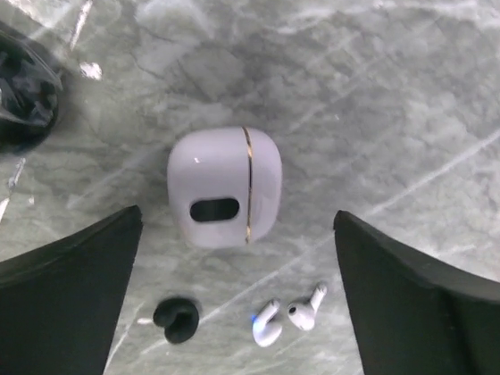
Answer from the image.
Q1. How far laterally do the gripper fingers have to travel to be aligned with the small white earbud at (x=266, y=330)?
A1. From here, 0.6 inches right.

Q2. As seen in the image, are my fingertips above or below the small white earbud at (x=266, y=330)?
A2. The fingertips appear above the small white earbud at (x=266, y=330) in the image.

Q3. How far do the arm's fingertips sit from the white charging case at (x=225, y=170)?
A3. Around 1.2 inches, I'd say.

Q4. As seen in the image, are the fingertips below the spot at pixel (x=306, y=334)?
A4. No.

